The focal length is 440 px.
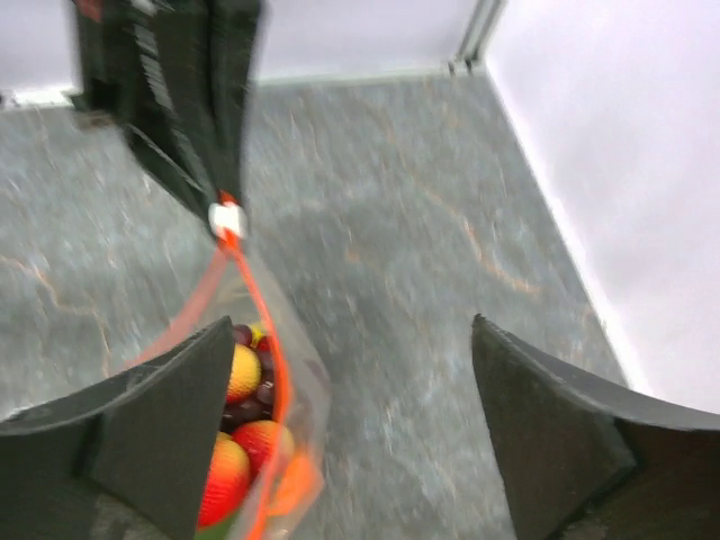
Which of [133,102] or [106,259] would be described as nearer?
[133,102]

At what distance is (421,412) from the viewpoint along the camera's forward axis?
43.2cm

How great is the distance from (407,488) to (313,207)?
1.022 ft

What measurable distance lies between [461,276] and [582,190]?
0.183 metres

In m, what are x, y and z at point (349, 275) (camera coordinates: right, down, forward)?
(-0.010, 0.004, 0.483)

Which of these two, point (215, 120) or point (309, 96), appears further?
point (309, 96)

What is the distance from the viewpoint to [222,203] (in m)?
0.211

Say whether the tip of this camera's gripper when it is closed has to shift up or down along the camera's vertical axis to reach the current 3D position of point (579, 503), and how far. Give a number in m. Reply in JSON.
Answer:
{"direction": "down", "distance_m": 0.021}

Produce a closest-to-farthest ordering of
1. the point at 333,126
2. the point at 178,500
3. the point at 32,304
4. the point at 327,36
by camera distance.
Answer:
the point at 178,500
the point at 32,304
the point at 333,126
the point at 327,36

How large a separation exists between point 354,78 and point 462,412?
458mm

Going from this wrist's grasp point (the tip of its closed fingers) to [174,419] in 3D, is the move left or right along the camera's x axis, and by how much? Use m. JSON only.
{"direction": "left", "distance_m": 0.040}

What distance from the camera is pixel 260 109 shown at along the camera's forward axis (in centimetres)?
56.4

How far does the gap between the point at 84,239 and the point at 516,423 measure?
1.597ft

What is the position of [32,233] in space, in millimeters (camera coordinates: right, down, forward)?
(-342, -39, 456)

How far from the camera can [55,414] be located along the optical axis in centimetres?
7.5

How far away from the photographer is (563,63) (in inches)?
20.54

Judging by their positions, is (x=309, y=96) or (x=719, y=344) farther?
(x=309, y=96)

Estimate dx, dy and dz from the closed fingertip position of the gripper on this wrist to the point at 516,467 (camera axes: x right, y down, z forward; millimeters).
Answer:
(41, 28, -41)

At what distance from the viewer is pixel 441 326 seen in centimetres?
47.3

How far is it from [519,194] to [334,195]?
0.779ft

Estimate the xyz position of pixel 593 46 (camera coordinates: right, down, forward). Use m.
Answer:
(0.258, -0.246, 0.476)

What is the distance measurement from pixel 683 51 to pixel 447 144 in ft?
0.852

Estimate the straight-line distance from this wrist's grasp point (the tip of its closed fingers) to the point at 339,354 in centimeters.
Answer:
30.4

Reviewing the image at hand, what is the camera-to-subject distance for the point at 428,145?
576mm

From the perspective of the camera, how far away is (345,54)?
0.655 metres

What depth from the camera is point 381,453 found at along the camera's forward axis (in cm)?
41.2

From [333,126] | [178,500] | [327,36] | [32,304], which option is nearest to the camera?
[178,500]
